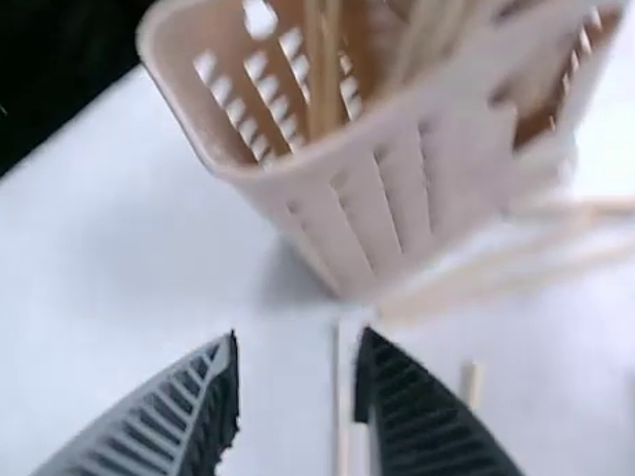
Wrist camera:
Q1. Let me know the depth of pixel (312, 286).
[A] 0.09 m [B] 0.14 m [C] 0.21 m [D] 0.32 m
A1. [D]

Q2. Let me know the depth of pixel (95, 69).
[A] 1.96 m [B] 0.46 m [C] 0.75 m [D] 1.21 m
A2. [C]

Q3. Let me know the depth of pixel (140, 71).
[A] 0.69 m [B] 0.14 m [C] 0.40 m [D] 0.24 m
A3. [C]

